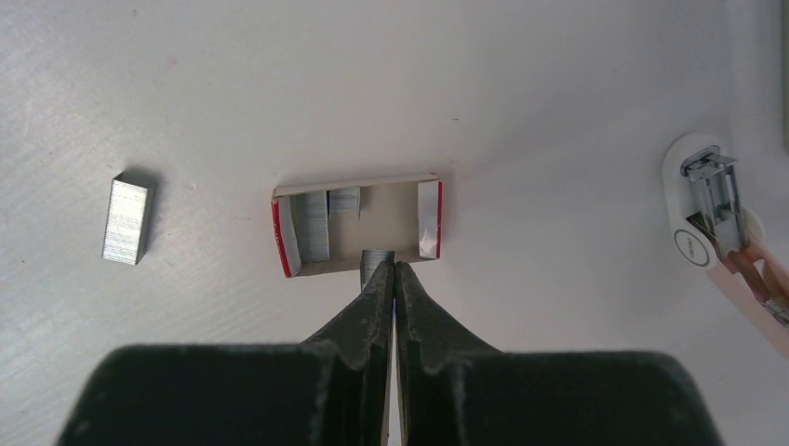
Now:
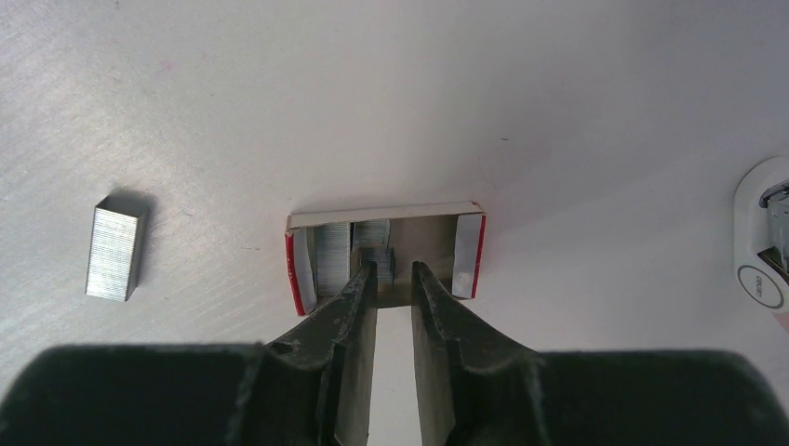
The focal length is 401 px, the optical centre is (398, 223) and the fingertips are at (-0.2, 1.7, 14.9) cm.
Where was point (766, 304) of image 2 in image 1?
[696, 263]
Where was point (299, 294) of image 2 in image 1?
[286, 258]
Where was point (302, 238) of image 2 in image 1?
[287, 207]
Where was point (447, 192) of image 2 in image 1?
[410, 163]
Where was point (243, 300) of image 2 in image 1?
[238, 265]
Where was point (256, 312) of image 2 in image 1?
[250, 276]
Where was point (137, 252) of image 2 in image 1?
[146, 221]
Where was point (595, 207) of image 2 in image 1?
[539, 176]
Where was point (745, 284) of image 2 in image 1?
[680, 246]
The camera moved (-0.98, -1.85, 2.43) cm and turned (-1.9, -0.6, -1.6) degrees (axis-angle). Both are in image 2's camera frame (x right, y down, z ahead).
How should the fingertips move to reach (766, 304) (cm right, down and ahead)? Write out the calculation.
Same point in image 1: (696, 263)
Lens distortion: small
With the camera's turn undone = (696, 263) rotated by (1.9, 0.6, 1.6) degrees = (701, 258)
Parallax in x = 701 − 766 = -65 px
Pixels from centre = 701 − 398 = 303 px
Depth = (focal length × move right − pixels from centre × move ahead) / parallax = (401 × (-0.98) − 303 × 2.43) / (-65) = (-392.98 − 736.29) / (-65) = -1129.27 / (-65) = 17.4 cm
Right of the camera ≈ 16.2 cm
Down from the camera ≈ 3.6 cm
From the fingertips = (right, down, depth) − fingertips = (16.2, 3.6, 17.4) − (-0.2, 1.7, 14.9) = (16.4, 1.9, 2.5) cm
Between the fingers? no
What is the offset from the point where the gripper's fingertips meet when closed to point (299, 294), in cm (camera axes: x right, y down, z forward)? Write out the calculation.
Same point in image 1: (286, 258)
Lens distortion: small
With the camera's turn undone = (286, 258) rotated by (1.9, 0.6, 1.6) degrees = (290, 241)
Parallax in y = 241 − 294 = -53 px
Pixels from centre = 241 − 223 = 18 px
Depth = (focal length × move down − pixels from centre × move ahead) / parallax = (401 × (-1.85) − 18 × 2.43) / (-53) = (-741.85 − 43.74) / (-53) = -785.59 / (-53) = 14.8 cm
Right of the camera = (x − centre x) × depth / focal length = (299 − 398) × 14.8 / 401 = -3.7 cm
Down from the camera = (y − centre y) × depth / focal length = (294 − 223) × 14.8 / 401 = 2.6 cm
From the fingertips = (right, down, depth) − fingertips = (-3.7, 2.6, 14.8) − (-0.2, 1.7, 14.9) = (-3.5, 0.9, -0.1) cm
Between the fingers? maybe
